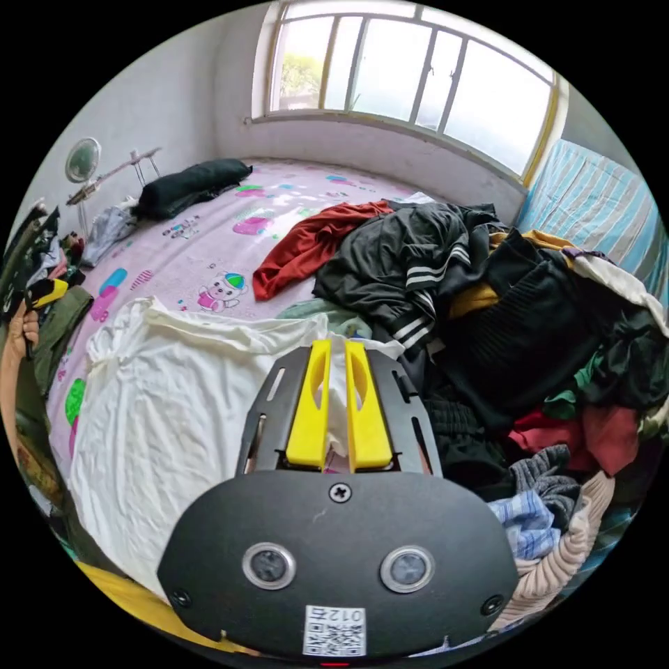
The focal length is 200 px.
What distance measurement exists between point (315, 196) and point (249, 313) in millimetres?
693

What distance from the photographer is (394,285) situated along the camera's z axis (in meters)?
0.31

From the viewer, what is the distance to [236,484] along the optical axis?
43mm

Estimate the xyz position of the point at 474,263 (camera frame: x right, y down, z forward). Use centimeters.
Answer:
(29.1, -16.1, 33.2)

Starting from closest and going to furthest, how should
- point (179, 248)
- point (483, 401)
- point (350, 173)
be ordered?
1. point (483, 401)
2. point (179, 248)
3. point (350, 173)

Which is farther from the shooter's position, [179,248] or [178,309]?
[179,248]

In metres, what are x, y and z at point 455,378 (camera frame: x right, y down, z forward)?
(0.210, 0.065, 0.304)

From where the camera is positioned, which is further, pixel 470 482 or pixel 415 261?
pixel 415 261

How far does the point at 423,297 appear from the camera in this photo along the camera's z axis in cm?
30.9

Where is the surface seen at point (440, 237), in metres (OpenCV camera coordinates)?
(0.225, -0.223, 0.355)

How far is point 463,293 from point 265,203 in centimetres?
74.7

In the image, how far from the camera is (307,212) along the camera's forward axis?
60.7 cm

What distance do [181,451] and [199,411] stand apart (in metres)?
0.07

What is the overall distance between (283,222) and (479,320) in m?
0.60

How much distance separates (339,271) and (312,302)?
0.08 metres

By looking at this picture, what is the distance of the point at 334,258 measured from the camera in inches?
14.29

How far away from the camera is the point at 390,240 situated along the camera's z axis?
1.183 feet

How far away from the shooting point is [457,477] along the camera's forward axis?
0.18 meters

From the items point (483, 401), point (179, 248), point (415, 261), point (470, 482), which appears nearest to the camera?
point (470, 482)

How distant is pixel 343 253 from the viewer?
36.1 cm

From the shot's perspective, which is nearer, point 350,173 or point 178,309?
point 178,309

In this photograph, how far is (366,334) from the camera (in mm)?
274

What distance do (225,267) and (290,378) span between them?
0.45 m
